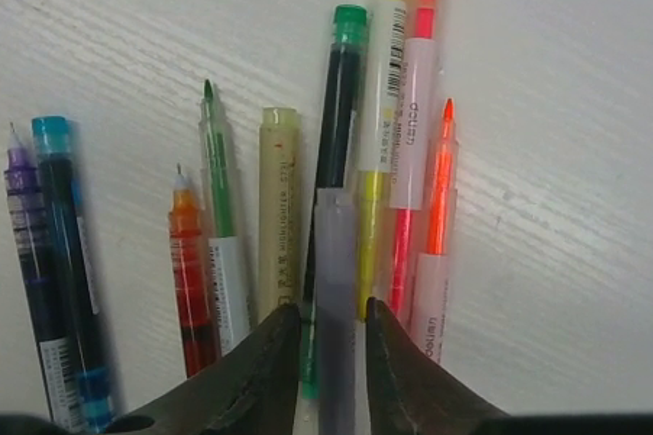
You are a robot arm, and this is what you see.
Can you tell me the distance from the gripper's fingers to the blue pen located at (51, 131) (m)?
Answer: 0.096
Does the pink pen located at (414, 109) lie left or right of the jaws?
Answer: right
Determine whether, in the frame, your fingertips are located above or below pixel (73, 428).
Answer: above
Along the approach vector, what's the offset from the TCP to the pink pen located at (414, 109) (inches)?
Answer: 2.1
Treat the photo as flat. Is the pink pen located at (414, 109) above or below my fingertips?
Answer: above
